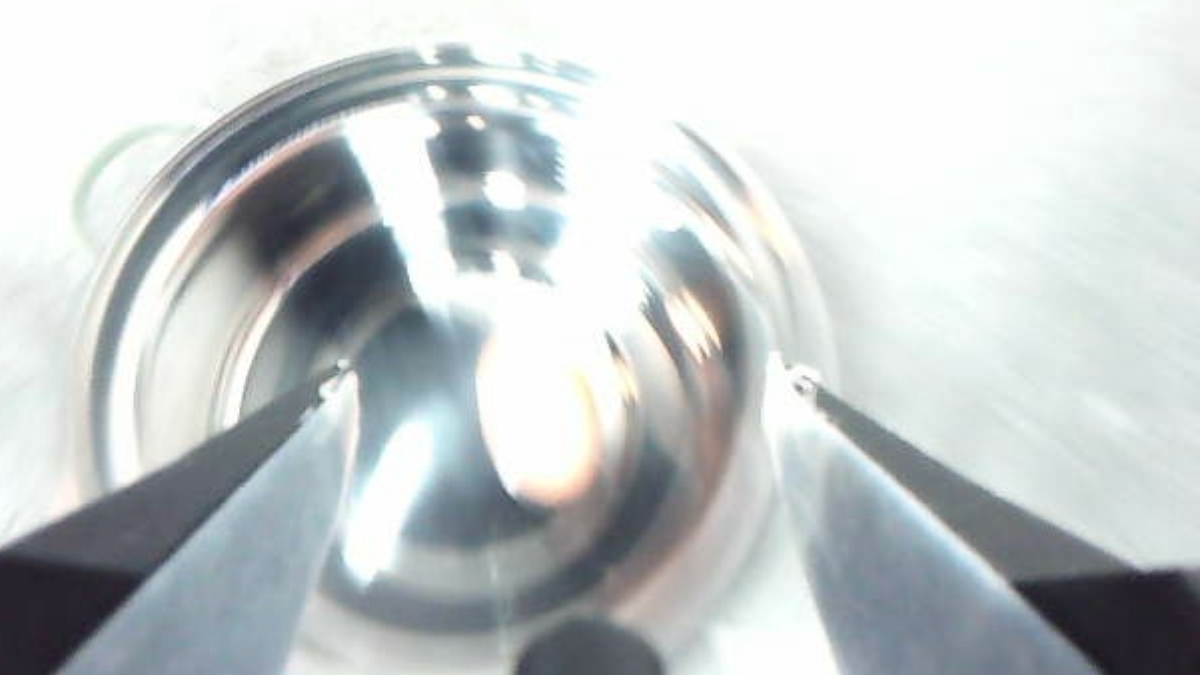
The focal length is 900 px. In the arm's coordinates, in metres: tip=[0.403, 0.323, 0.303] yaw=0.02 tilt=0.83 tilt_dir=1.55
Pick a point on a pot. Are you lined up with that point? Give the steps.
Pot: pixel (134, 298)
Spot straight below the gripper: (541, 559)
Error right in the image ≈ -0.132 m
Error up in the image ≈ 0.066 m
Image right, in the arm's axes = (cos(yaw), sin(yaw)) = (cos(0.02), sin(0.02)) = (1.000, 0.020)
Image up, in the arm's axes = (-sin(yaw), cos(yaw)) = (-0.020, 1.000)
Move = error right * image right + error up * image up = -0.132 * (1.000, 0.020) + 0.066 * (-0.020, 1.000) = (-0.133, 0.063) m
New position = tip + move = (0.403, 0.323) + (-0.133, 0.063) = (0.270, 0.386) m
Distance to move = sqrt((-0.133)^2 + 0.063^2) = 0.147 m
Lined up (within 0.02 m)? 0.147 >= 0.02, so no
